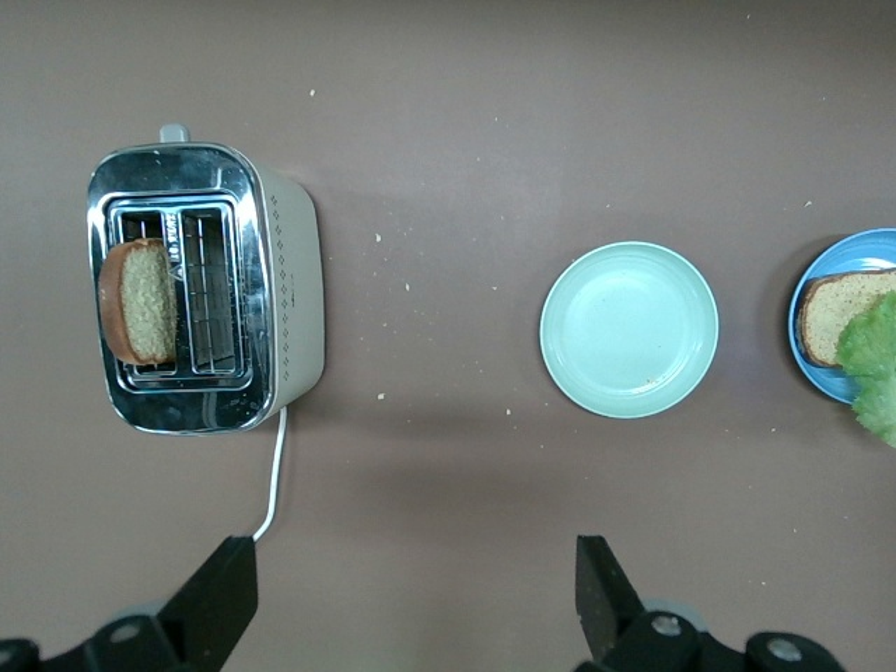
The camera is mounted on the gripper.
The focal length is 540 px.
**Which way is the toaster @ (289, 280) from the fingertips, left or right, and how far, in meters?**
0.142 meters to the left

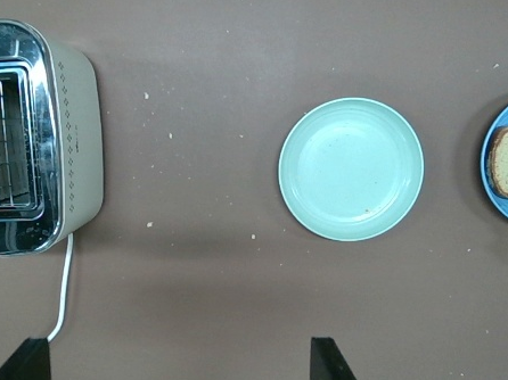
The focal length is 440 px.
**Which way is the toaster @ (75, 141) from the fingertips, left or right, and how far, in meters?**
0.145 meters to the left

